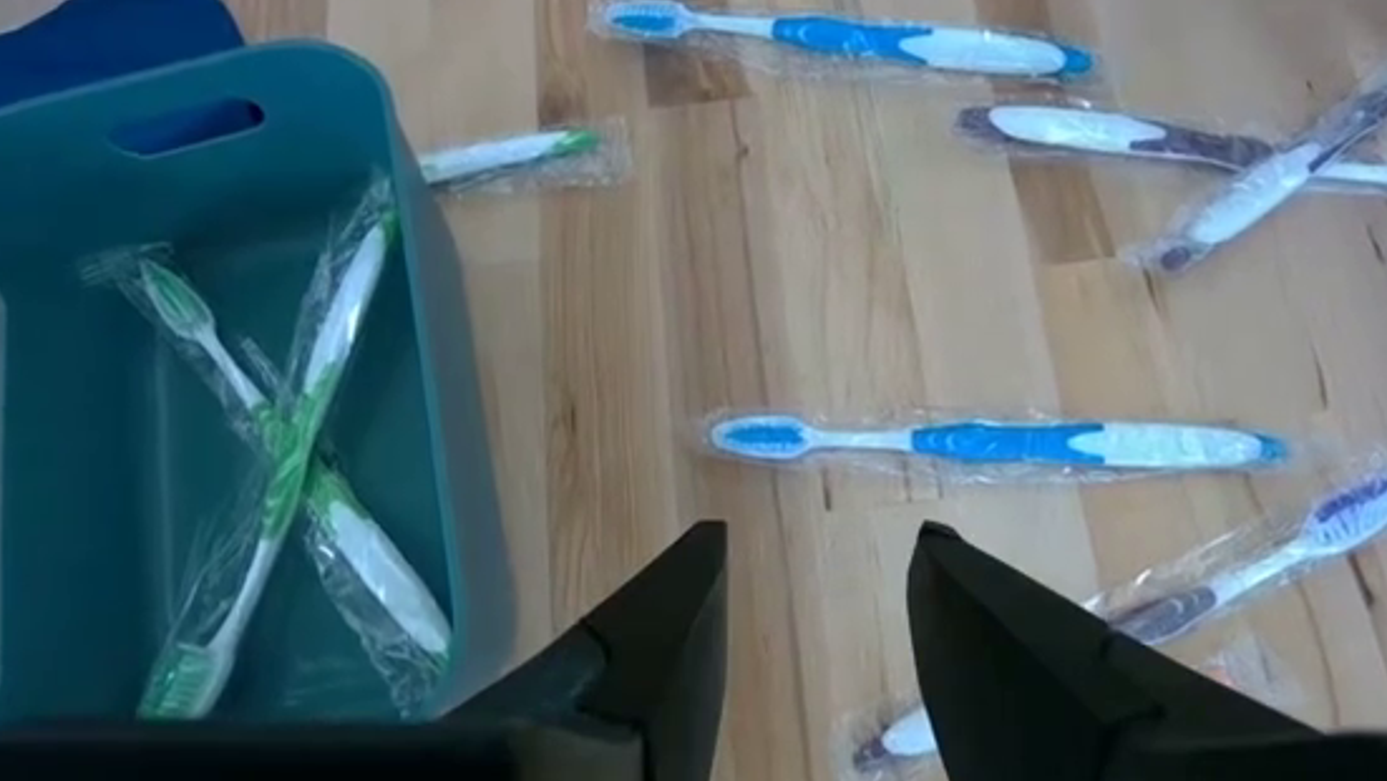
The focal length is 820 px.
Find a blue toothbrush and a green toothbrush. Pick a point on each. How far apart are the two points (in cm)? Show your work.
Blue toothbrush: pixel (957, 49), depth ≈ 31.0 cm
Green toothbrush: pixel (192, 673), depth ≈ 24.7 cm
Gap in the image plane ≈ 33.1 cm
Depth gap = 31.0 − 24.7 = 6.3 cm
Distance = √(gap in the image plane² + depth gap²) = √(33.1² + 6.3²) = 33.7 cm
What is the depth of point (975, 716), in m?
0.082
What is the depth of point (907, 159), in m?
0.302
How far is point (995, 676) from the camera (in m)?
0.077
